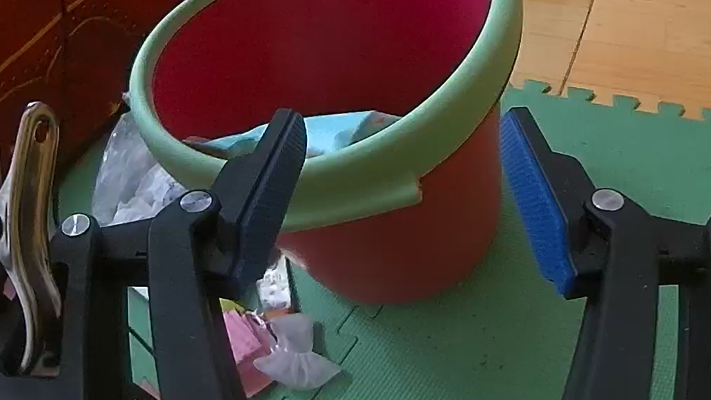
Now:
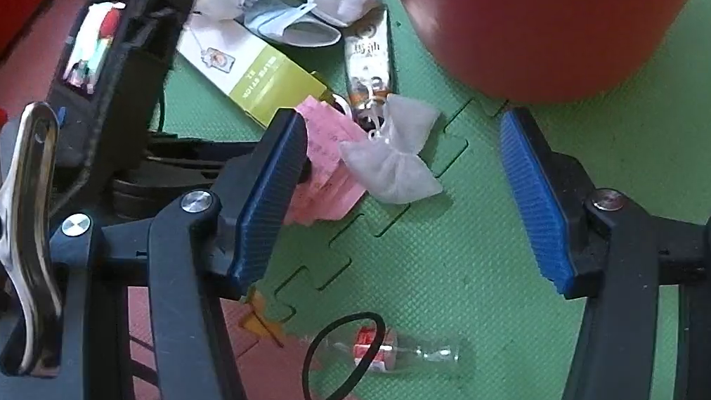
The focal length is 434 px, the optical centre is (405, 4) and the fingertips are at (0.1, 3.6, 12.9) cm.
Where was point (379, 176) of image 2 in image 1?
[291, 375]
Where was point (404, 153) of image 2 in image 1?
[302, 354]
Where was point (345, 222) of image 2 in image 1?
out of view
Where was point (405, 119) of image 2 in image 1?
[294, 329]
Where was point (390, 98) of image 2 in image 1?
[288, 317]
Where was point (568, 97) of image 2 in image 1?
[432, 291]
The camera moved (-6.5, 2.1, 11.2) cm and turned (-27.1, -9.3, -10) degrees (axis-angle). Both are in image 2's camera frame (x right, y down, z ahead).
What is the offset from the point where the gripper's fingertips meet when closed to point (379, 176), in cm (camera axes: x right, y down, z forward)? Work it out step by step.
In image 1: (291, 375)
Lens distortion: too large to triangulate
Depth by eye ~ 25.4 cm
Right of the camera ~ -1.6 cm
Down from the camera ~ 10.7 cm
From the fingertips = (right, down, depth) - fingertips = (-1.6, 10.7, 25.4) - (0.1, 3.6, 12.9) = (-1.7, 7.1, 12.5) cm
Between the fingers? no
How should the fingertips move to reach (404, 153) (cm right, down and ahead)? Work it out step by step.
In image 1: (302, 354)
Lens distortion: too large to triangulate
Depth by eye ~ 27.9 cm
Right of the camera ~ -0.1 cm
Down from the camera ~ 10.0 cm
From the fingertips = (right, down, depth) - fingertips = (-0.1, 10.0, 27.9) - (0.1, 3.6, 12.9) = (-0.2, 6.4, 15.0) cm
Between the fingers? no
